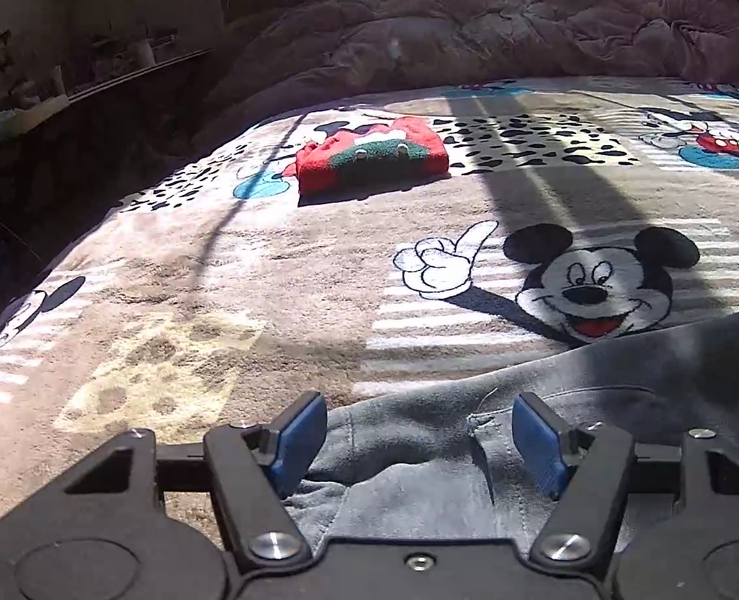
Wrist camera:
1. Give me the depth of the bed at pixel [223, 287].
In camera coordinates, the bed at pixel [223, 287] has a depth of 41.0 centimetres.
